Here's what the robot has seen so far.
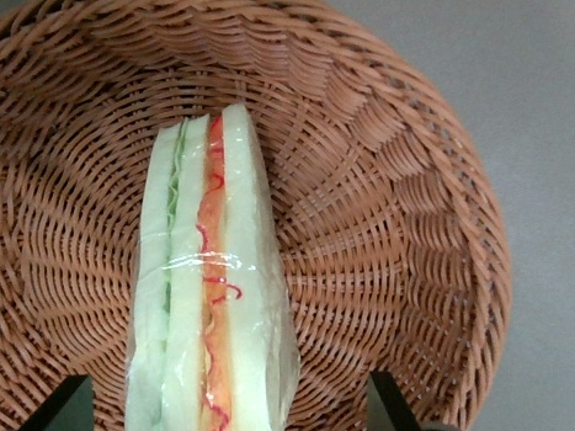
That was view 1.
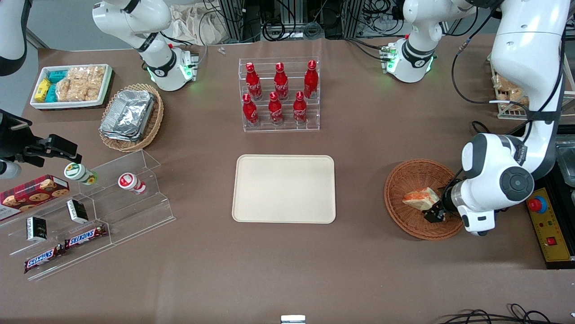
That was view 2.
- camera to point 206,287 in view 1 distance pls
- About 17.4 cm
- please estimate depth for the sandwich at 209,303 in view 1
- About 17.2 cm
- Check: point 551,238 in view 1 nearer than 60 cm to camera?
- Yes
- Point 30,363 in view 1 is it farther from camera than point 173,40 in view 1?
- Yes
